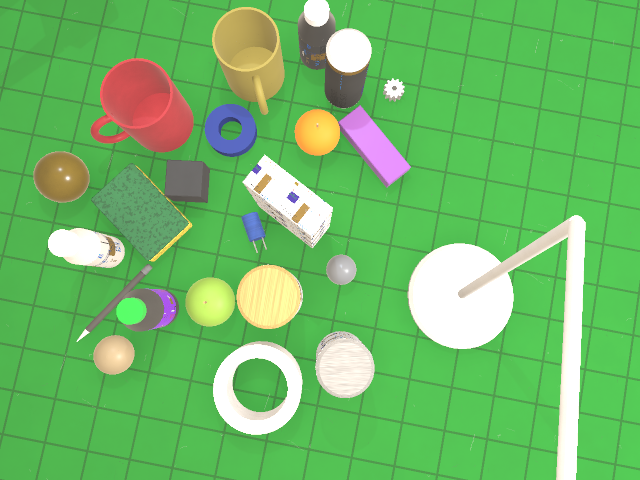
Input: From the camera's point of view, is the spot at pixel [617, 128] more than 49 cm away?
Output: yes
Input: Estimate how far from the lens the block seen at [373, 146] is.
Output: 73.7 cm
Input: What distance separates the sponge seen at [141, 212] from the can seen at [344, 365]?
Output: 33.4 cm
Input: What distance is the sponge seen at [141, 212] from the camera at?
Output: 72.5 cm
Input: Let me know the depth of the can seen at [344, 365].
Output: 61.4 cm
